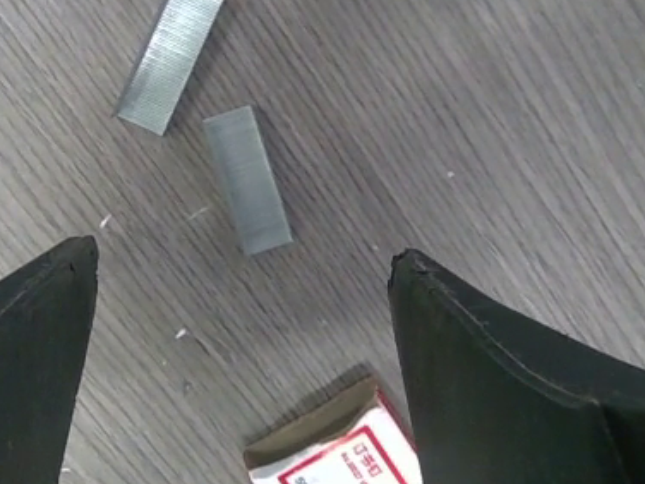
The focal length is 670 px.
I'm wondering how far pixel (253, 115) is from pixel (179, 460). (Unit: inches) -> 3.7 inches
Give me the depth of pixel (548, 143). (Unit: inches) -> 6.7 inches
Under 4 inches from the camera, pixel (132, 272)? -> no
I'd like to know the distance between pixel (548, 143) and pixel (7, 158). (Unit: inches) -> 5.2 inches
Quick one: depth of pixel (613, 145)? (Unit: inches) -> 6.8 inches
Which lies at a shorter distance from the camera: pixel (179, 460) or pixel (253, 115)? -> pixel (253, 115)
